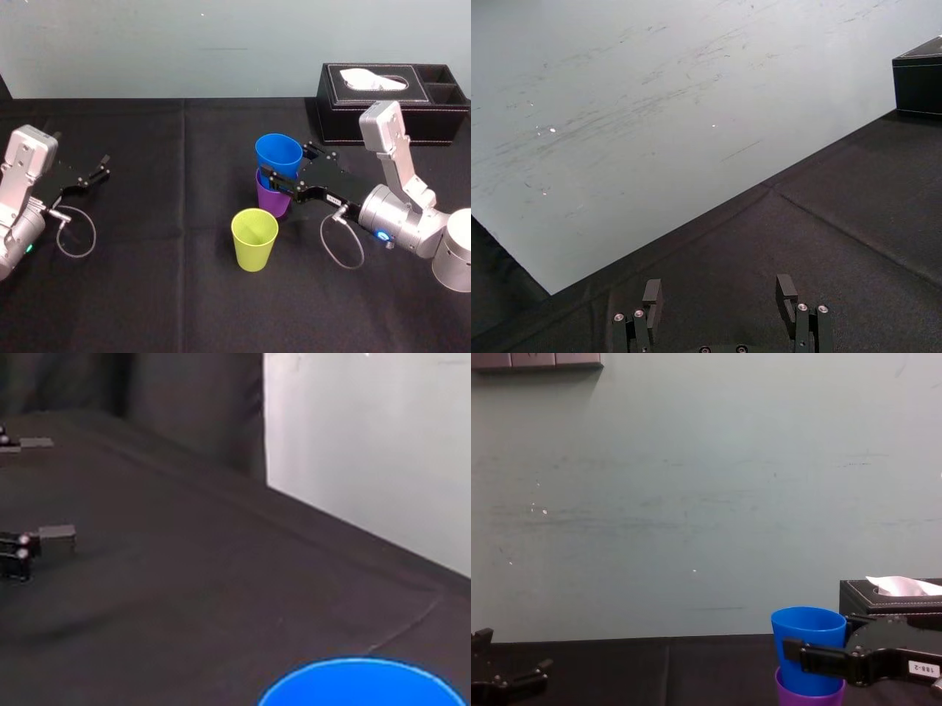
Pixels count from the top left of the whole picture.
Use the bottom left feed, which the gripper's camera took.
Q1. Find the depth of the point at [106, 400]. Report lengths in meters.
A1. 0.91 m

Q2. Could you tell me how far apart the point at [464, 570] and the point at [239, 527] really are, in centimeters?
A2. 38 cm

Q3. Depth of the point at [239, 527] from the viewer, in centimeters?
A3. 58 cm

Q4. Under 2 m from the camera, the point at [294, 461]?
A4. Yes

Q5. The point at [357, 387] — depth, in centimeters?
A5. 89 cm

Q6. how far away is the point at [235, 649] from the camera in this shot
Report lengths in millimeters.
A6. 429 mm

